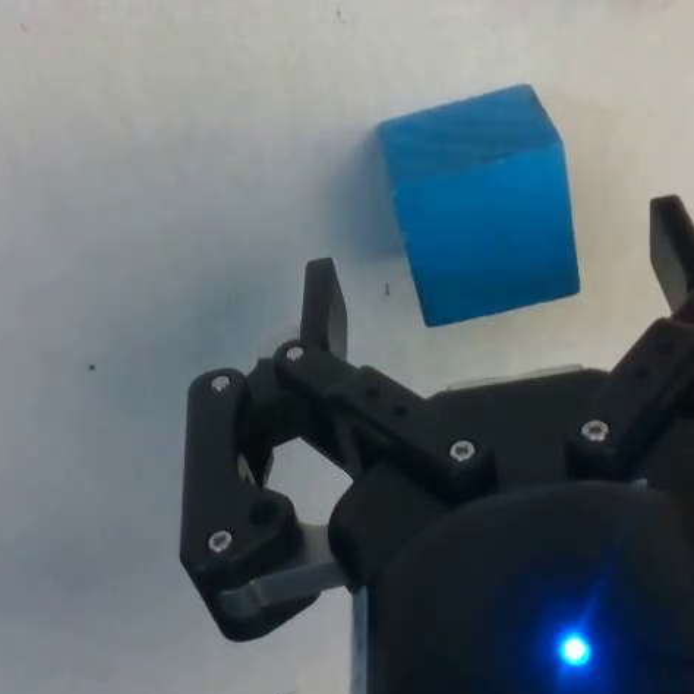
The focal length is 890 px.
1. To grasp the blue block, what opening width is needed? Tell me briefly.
I'd put it at 0.048 m.
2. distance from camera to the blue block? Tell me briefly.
The blue block sits about 0.250 m away.
